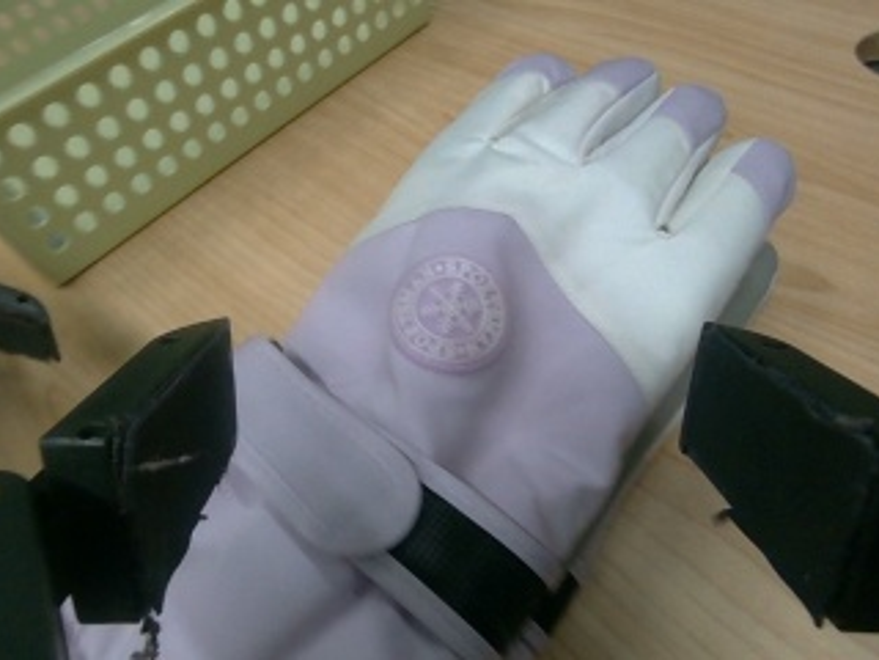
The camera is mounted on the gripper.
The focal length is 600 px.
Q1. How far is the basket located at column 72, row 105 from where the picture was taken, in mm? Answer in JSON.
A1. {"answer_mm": 233}

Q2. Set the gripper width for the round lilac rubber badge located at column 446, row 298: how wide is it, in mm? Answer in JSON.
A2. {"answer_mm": 26}

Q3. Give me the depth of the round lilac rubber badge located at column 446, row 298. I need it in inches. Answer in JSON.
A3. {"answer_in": 5.6}

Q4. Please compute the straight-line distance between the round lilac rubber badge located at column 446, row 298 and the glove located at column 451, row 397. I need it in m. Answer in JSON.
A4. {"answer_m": 0.024}

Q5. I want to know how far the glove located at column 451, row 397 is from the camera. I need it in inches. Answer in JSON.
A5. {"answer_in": 5.3}

